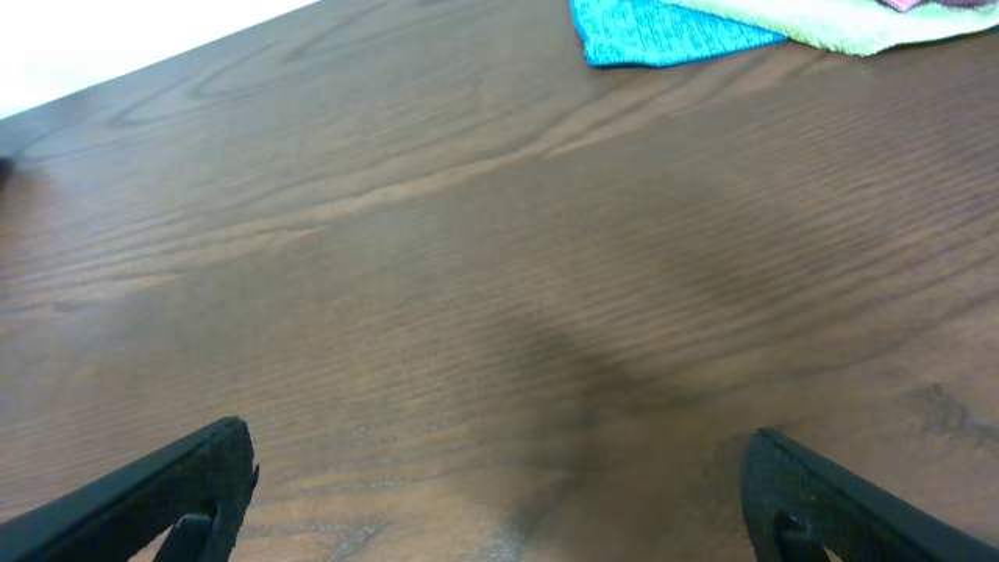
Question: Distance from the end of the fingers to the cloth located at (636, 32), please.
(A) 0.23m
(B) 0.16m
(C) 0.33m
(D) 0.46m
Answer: C

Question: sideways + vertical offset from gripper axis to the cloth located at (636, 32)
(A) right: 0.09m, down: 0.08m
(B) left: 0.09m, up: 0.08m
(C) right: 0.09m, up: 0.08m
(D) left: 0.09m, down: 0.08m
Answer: C

